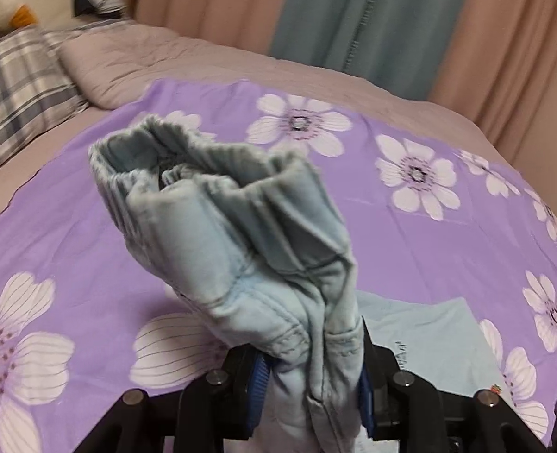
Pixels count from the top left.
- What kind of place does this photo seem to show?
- It looks like a bedroom, with a bed in view.
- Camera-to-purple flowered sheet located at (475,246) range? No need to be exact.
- 45 cm
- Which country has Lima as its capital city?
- Peru
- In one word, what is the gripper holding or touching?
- Fabric
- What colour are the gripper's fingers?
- Black
